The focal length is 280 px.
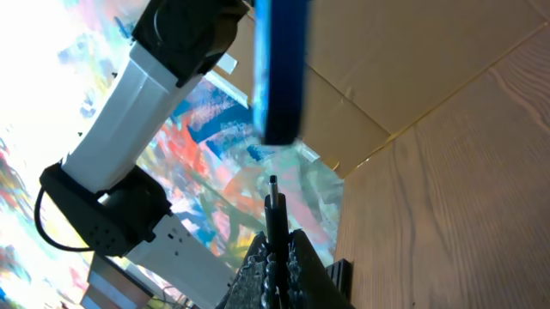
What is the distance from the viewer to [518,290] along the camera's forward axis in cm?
30.2

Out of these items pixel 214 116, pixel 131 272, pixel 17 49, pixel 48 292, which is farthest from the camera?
pixel 48 292

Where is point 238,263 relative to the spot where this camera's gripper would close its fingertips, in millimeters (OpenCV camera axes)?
(-167, 515, 1284)

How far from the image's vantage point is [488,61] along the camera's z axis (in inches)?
24.06

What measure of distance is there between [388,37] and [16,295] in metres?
3.51

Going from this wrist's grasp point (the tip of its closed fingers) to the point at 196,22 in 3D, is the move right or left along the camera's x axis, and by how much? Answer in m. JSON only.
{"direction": "left", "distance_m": 0.060}

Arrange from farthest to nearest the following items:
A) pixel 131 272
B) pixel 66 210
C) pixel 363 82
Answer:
pixel 131 272, pixel 363 82, pixel 66 210

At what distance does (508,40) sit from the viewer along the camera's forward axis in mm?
583

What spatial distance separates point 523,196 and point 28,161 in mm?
1908

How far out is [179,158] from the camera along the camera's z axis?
1.11 meters

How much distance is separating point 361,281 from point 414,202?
0.596 ft

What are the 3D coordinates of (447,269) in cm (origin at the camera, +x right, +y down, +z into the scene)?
(24.5, 16.3, 38.7)

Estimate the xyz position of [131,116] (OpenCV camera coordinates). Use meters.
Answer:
(-0.129, -0.034, 0.255)

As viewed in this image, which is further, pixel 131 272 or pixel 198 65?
pixel 131 272

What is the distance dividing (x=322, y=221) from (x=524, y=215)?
28.84 inches

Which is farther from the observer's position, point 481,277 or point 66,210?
point 481,277

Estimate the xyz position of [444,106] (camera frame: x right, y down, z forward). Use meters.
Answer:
(0.414, -0.114, 0.666)

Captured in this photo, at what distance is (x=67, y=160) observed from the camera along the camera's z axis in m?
0.29

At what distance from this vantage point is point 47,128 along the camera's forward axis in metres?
1.25

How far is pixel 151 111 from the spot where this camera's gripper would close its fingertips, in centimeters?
20.3

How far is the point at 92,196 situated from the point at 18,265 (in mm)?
2635

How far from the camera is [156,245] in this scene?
0.34m

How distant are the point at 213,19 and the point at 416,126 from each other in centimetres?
64.9

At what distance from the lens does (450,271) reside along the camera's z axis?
38.0 cm

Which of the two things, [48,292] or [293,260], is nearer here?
[293,260]

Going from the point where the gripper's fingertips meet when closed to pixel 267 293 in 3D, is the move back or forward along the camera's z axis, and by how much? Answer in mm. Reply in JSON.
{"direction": "back", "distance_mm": 32}

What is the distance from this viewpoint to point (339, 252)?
2.100 feet
